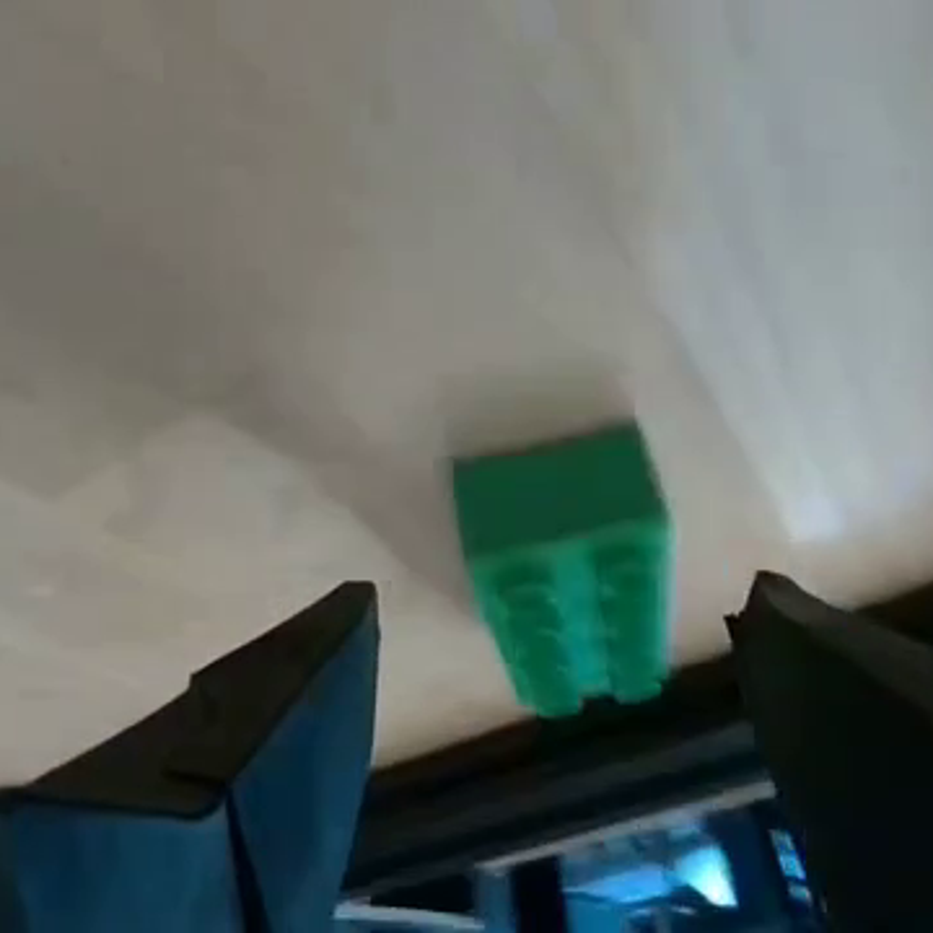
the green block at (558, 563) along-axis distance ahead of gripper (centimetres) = 1.9
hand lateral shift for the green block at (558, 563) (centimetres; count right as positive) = 0.2
